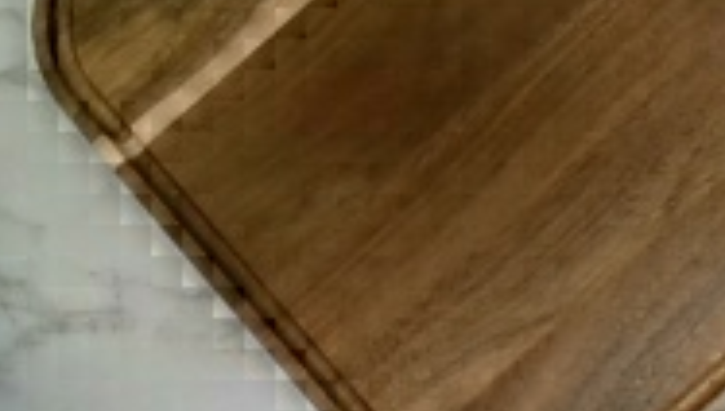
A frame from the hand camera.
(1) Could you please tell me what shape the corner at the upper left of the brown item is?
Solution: The corner is rounded.
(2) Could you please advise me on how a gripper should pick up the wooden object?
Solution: Grip it firmly by its edge and keep it level while lifting, as it is broad and flat.
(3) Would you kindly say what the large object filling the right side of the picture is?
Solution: It looks like a wooden cutting board with a groove along its edge.
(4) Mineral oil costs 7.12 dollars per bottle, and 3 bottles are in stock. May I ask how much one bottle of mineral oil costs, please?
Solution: 7.12 dollars
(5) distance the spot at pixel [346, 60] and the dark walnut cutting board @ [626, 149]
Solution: 4.5 inches
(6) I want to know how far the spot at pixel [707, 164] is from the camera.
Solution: 17.3 inches
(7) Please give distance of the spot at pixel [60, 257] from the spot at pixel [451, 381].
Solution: 6.6 inches
